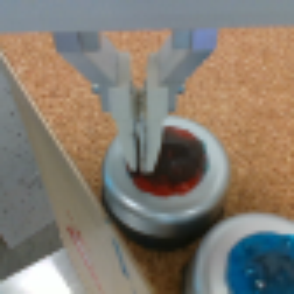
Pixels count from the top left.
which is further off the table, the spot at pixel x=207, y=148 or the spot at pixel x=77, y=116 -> the spot at pixel x=207, y=148
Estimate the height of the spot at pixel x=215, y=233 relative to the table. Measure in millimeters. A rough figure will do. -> 36 mm
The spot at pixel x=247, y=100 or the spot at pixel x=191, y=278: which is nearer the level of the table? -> the spot at pixel x=247, y=100
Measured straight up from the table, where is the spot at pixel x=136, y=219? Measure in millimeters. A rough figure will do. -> 26 mm
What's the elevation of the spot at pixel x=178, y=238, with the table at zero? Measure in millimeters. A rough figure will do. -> 15 mm
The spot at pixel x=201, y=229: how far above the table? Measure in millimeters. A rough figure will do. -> 17 mm
